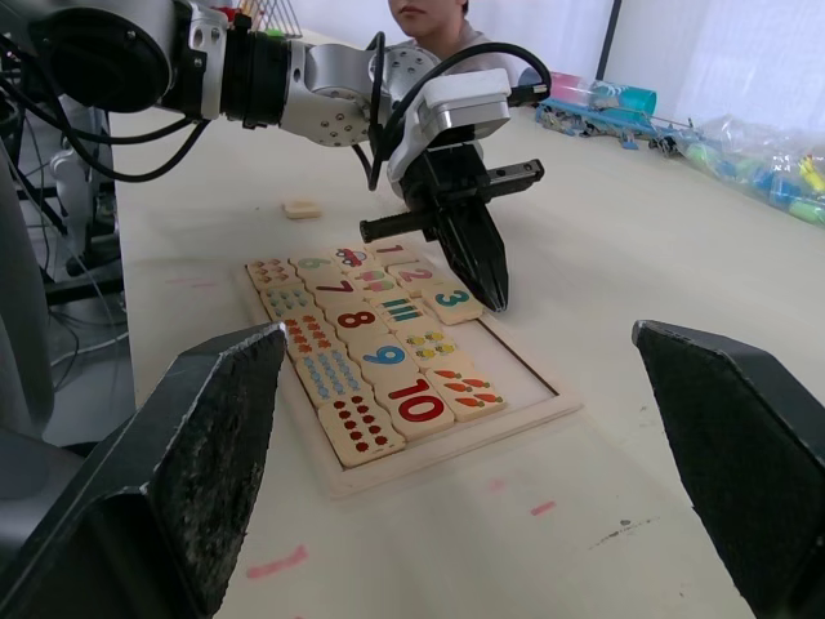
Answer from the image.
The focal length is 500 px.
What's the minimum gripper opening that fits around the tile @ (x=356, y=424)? 1.1 inches.
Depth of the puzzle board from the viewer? 9.4 inches.
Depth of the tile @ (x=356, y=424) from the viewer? 8.6 inches.
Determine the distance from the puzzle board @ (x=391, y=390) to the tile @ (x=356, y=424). 1.1 inches.
